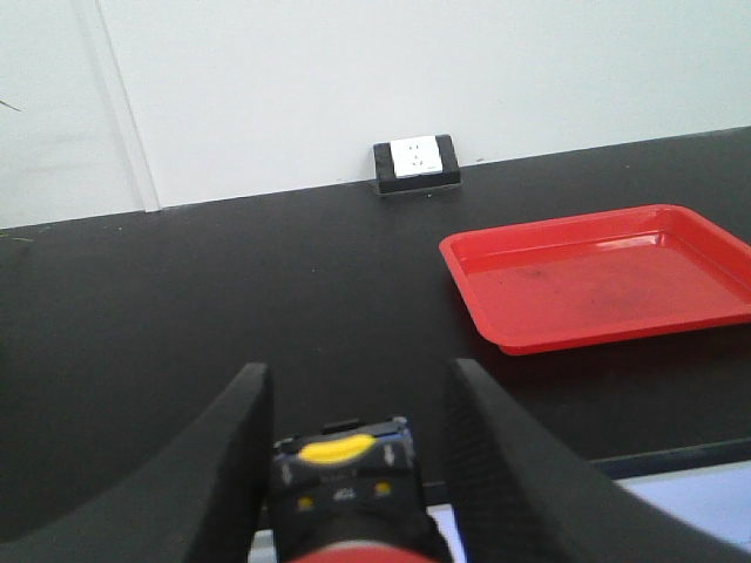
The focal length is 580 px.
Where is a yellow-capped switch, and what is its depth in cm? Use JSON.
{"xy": [337, 450], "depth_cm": 10.5}
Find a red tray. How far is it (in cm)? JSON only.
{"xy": [622, 275], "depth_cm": 69.1}
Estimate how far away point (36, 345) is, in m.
0.718
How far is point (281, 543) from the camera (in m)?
0.097
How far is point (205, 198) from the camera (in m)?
1.119
